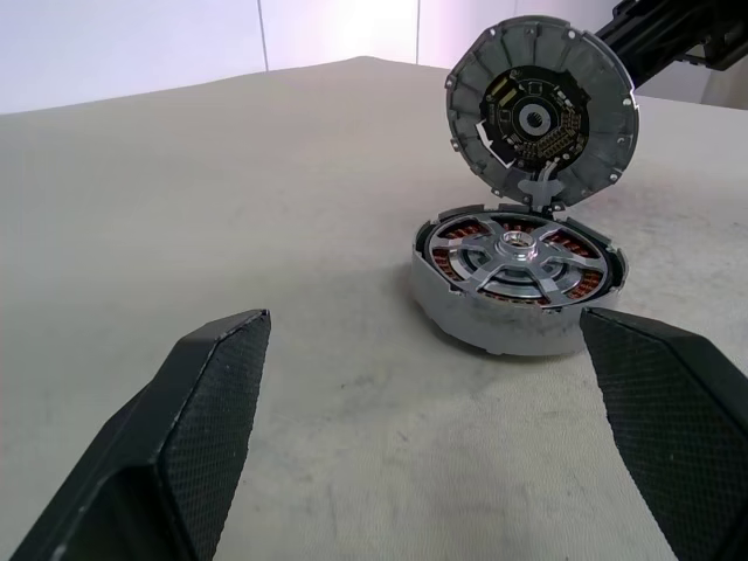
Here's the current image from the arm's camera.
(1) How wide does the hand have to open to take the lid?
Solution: The true width of the lid is 3.6 inches.
